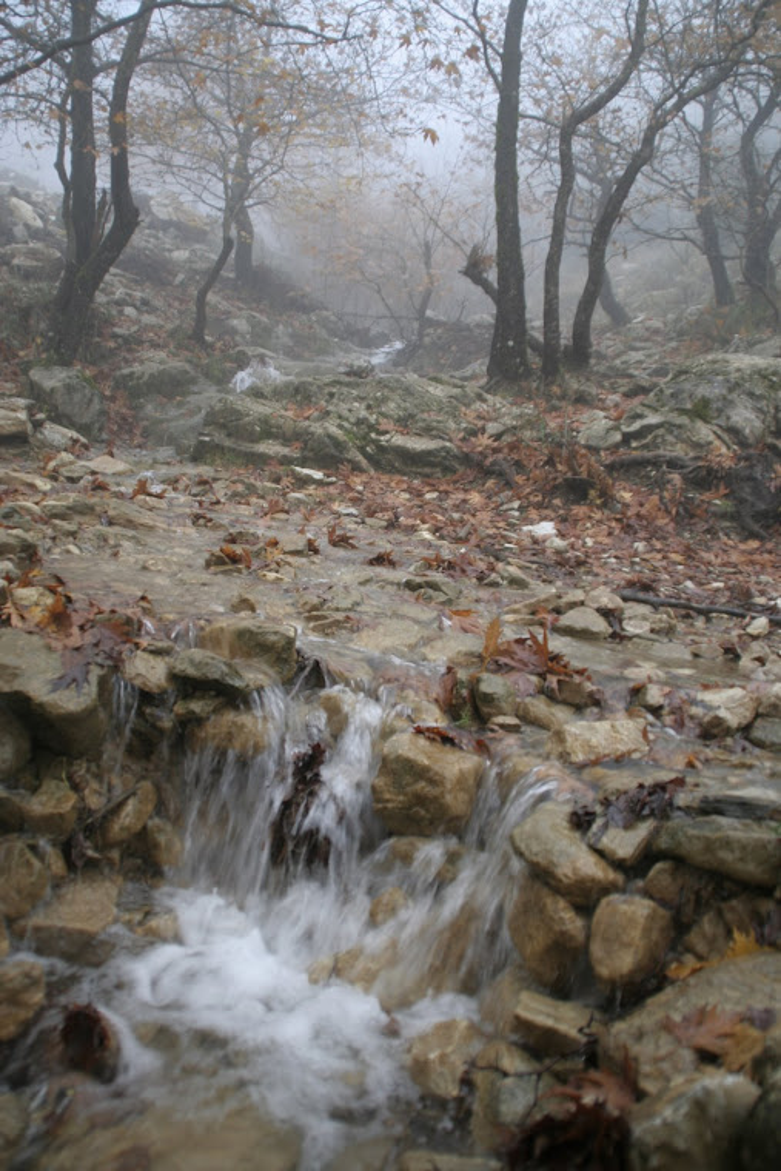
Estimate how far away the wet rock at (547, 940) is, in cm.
218.4
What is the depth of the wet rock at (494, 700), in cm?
323.4
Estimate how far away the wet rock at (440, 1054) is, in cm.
208.6
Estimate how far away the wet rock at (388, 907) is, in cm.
267.4
